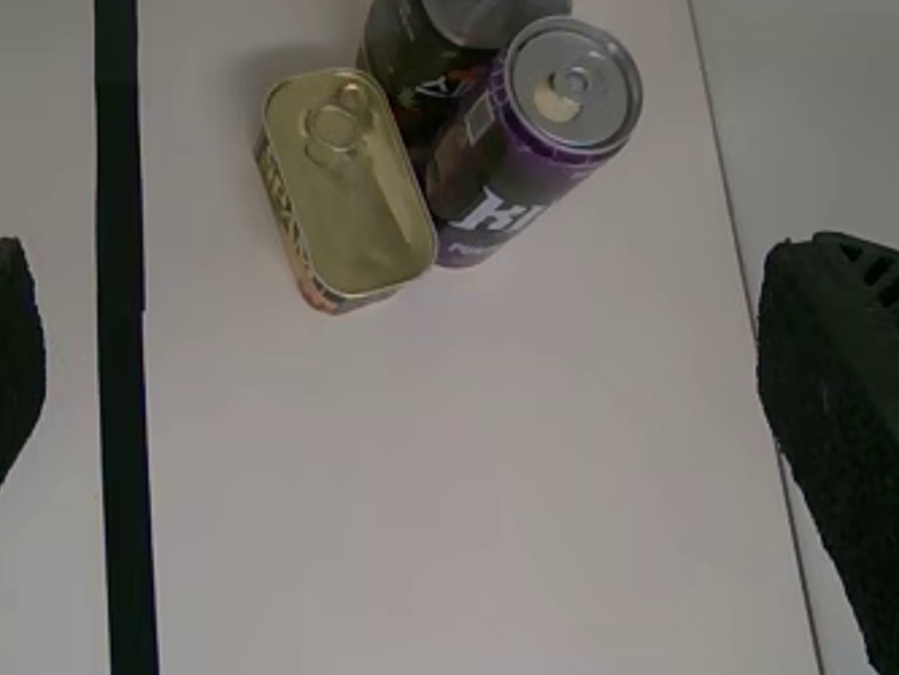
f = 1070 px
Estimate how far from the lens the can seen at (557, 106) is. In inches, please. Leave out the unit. 15.0
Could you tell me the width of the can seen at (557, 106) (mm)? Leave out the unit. 49
